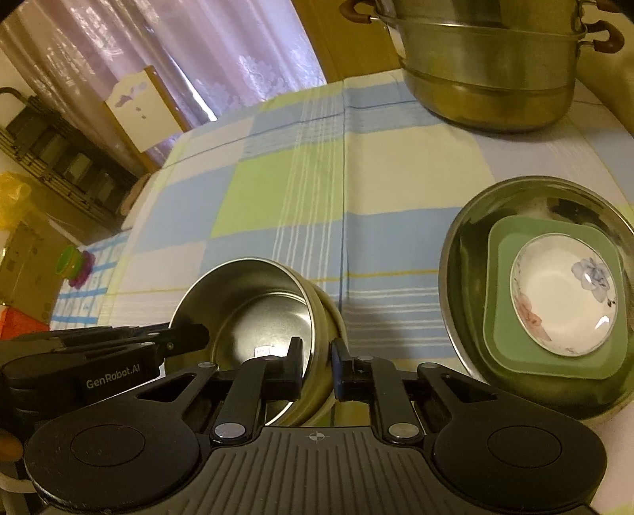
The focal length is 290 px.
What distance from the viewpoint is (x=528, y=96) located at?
0.217m

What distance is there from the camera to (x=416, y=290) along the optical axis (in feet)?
0.789

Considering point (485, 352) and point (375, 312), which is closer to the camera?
point (485, 352)

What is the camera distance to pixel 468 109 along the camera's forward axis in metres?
0.273

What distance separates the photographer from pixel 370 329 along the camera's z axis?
0.784ft

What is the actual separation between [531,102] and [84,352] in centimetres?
43.5

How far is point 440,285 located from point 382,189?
0.488 feet

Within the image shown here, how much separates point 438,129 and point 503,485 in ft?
1.275

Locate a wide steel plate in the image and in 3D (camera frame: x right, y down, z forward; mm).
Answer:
(468, 246), at (122, -22, 215)

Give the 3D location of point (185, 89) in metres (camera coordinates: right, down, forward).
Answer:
(-0.684, -0.969, 1.233)

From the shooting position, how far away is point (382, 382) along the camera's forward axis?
3.19 inches

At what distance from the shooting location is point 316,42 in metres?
0.415

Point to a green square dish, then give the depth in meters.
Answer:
(503, 317), 0.196 meters

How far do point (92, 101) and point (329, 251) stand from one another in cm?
200.0

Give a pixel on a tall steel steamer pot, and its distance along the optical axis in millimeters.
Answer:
(491, 67), 208 millimeters

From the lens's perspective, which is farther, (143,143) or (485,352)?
(143,143)

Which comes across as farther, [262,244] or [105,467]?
[262,244]

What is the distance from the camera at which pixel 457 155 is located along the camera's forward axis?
29.6cm

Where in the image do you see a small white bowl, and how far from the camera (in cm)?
(562, 305), 17.7 cm

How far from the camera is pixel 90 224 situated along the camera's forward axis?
157.6cm

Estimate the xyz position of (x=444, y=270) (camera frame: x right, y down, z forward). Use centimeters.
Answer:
(9.5, -0.2, 20.3)
